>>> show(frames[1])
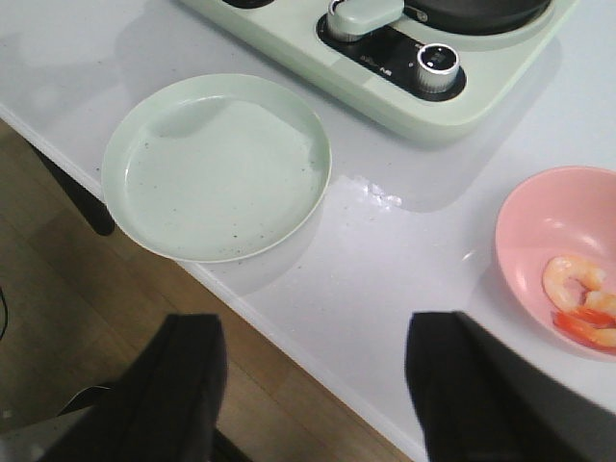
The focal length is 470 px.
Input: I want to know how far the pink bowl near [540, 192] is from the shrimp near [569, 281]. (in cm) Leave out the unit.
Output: 7.1
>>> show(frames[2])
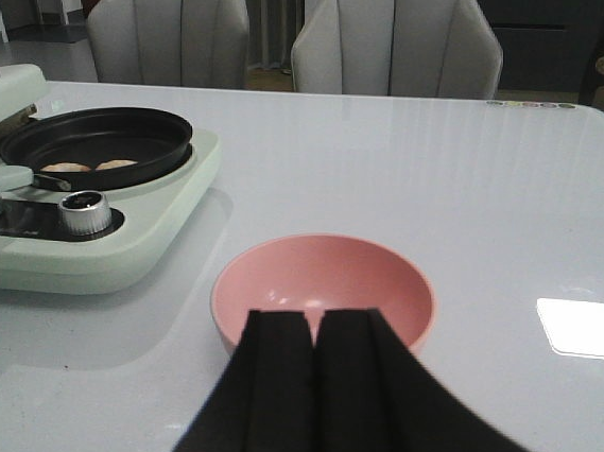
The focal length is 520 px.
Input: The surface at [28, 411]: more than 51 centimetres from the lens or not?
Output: no
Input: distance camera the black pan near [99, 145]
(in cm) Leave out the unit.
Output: 52.9
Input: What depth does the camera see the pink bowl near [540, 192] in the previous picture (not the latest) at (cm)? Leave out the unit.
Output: 33.7
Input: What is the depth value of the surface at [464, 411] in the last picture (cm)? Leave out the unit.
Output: 7.8
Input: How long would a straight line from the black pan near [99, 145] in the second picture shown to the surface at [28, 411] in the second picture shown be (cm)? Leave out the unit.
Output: 28.8
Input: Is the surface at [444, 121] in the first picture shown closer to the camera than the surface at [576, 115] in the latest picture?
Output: yes
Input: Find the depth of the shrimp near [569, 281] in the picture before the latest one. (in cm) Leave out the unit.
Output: 35.0
